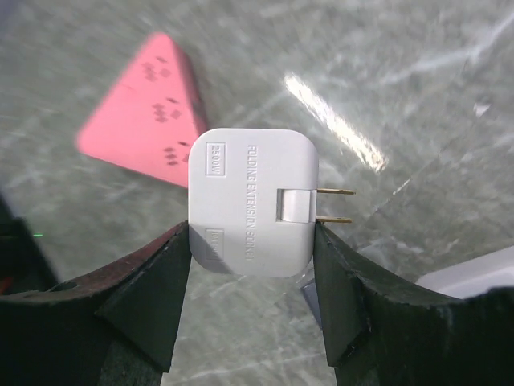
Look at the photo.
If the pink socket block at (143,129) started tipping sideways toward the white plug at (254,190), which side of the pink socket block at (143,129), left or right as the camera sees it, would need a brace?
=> Right.
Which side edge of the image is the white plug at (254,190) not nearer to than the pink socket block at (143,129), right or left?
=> Left.
